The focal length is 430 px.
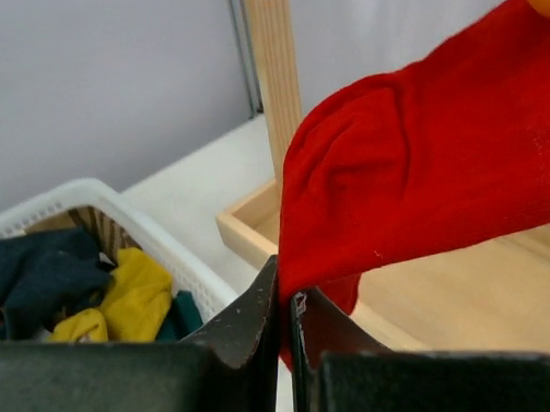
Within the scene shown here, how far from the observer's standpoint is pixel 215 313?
0.398m

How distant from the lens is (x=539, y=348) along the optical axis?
397 mm

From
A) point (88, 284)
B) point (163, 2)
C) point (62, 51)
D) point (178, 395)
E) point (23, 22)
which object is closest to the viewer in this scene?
point (178, 395)

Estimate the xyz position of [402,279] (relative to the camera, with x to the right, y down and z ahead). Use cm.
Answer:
(14.8, 8.4, 48.6)

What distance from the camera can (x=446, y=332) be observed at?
0.426 metres

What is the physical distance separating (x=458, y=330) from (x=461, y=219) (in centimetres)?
37.8

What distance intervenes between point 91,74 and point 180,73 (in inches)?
6.32

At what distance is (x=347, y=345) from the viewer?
0.077m

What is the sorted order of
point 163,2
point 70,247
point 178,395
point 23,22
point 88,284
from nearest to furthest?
point 178,395 < point 88,284 < point 70,247 < point 23,22 < point 163,2

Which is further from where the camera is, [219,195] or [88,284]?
[219,195]

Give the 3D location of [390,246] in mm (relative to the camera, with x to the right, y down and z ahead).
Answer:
(28, 10, 104)

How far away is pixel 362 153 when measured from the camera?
0.387 feet

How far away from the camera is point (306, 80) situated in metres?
0.784

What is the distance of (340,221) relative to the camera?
0.372 feet

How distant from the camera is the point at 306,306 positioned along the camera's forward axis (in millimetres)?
100

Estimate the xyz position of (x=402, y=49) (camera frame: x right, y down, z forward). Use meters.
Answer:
(0.183, -0.223, 0.601)

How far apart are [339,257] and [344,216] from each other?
1.2cm

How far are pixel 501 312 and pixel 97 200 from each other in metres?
0.486

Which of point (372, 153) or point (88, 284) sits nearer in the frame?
point (372, 153)

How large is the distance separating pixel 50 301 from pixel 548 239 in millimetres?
520

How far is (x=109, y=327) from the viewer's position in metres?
0.411

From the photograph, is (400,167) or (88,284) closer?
(400,167)

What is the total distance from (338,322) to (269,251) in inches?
15.62
